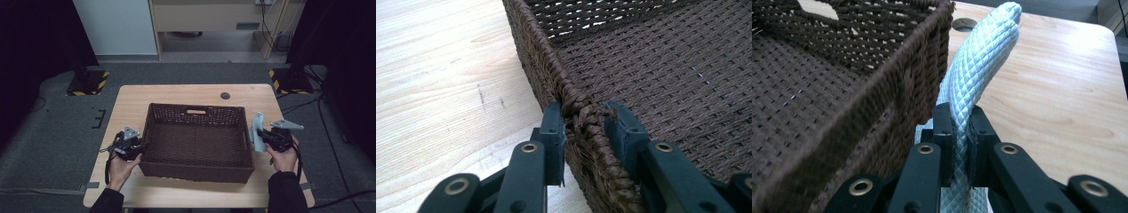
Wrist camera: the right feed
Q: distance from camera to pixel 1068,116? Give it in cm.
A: Approximately 23.2 centimeters
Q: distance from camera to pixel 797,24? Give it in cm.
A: Approximately 29.2 centimeters
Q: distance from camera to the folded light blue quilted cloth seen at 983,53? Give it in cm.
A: Approximately 8.9 centimeters
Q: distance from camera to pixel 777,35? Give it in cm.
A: Approximately 33.8 centimeters
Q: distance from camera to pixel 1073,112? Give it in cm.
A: Approximately 23.6 centimeters
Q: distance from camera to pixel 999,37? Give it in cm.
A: Approximately 8.9 centimeters
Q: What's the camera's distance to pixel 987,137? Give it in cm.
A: Approximately 7.6 centimeters
